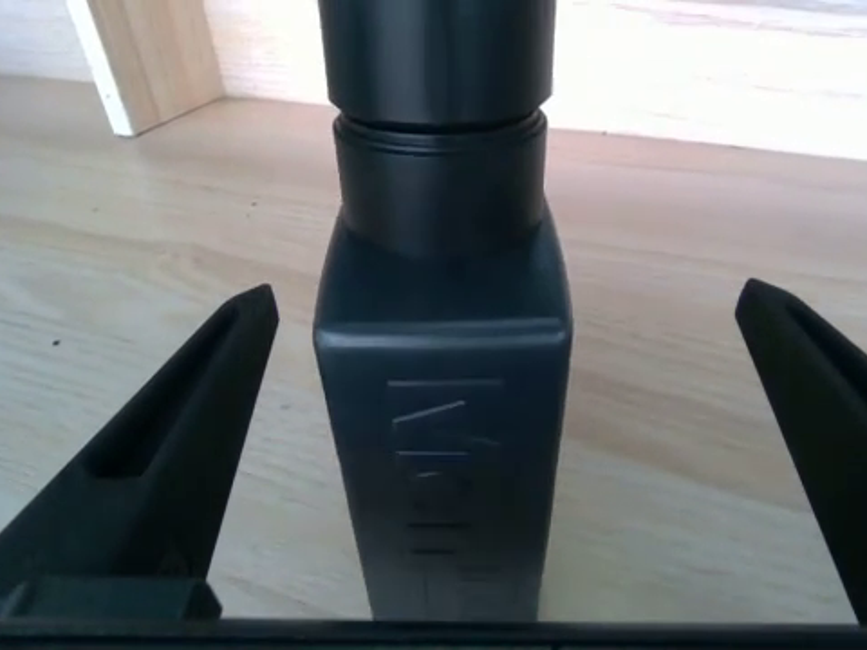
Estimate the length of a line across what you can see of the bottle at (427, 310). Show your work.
Real span ≈ 3.2 cm
Endpoints: (316, 310), (571, 310)
Apparent span = 571 − 316 = 255 px
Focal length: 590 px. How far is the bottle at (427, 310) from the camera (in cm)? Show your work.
Distance from the camera = focal length × real span ÷ apparent span = 590 × 3.2 ÷ 255 = 7.4 cm
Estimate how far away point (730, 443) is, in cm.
18.1
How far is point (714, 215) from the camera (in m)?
0.298
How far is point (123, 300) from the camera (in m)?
0.251
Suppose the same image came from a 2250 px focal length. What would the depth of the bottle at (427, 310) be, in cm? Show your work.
Distance from the camera = focal length × real span ÷ apparent span = 2250 × 3.2 ÷ 255 = 28.2 cm
